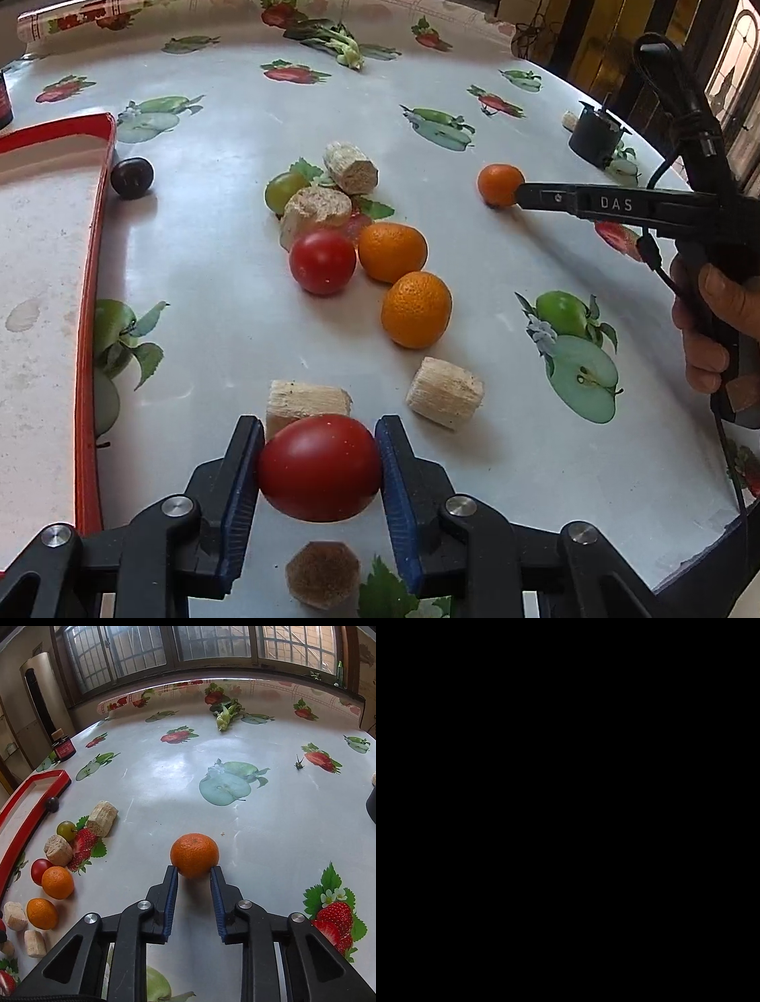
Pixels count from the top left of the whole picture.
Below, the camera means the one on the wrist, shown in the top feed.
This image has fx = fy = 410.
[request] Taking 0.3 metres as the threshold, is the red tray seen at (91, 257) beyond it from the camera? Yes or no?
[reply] No
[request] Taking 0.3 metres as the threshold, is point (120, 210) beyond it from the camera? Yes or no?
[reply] No
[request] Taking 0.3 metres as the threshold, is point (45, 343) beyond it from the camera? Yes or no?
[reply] No
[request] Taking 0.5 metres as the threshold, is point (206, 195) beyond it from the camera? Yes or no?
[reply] No
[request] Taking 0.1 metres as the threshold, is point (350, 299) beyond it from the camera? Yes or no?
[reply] Yes
